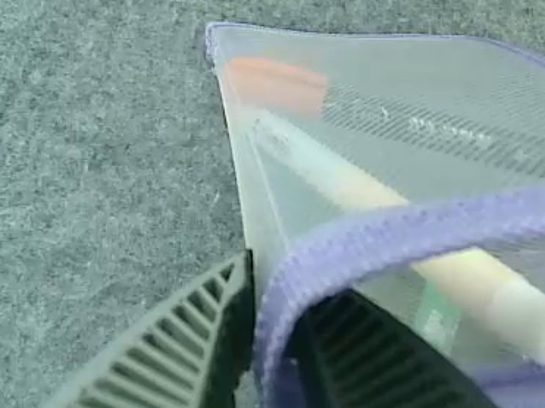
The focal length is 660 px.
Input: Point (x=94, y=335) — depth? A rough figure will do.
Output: 27 centimeters
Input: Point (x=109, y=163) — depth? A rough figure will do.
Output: 27 centimeters
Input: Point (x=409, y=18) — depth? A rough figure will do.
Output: 31 centimeters
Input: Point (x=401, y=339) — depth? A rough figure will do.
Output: 11 centimeters
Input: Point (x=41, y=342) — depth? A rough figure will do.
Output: 27 centimeters
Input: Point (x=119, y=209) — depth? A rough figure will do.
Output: 27 centimeters
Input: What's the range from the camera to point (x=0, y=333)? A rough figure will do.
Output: 26 centimeters
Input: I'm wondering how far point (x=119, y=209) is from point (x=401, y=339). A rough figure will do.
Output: 19 centimeters
